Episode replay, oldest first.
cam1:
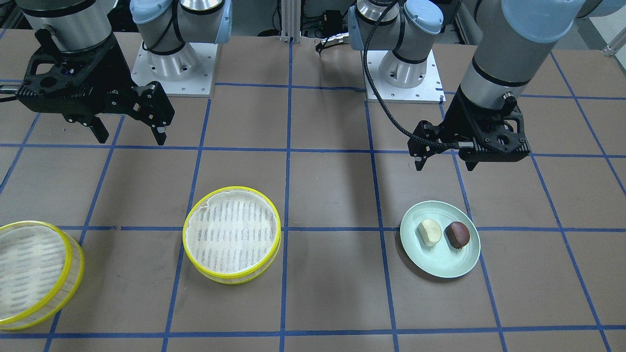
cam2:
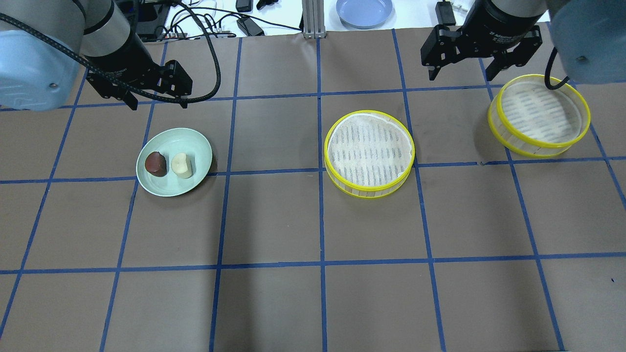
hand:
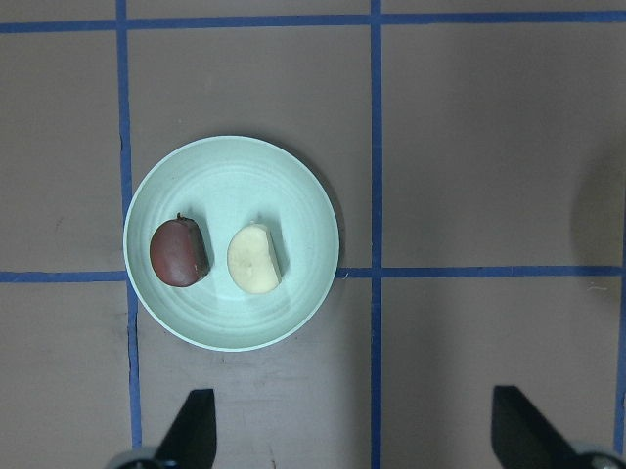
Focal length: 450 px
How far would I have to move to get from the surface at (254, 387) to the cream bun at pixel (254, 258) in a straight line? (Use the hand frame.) 14.2 cm
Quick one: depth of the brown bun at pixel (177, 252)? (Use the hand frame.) 40.4 cm
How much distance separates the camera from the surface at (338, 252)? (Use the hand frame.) 44.2 cm
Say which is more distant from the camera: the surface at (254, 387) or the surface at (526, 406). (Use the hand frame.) the surface at (254, 387)
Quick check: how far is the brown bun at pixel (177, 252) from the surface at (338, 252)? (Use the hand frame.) 15.1 cm
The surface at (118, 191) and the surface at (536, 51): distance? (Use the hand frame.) 42.3 cm
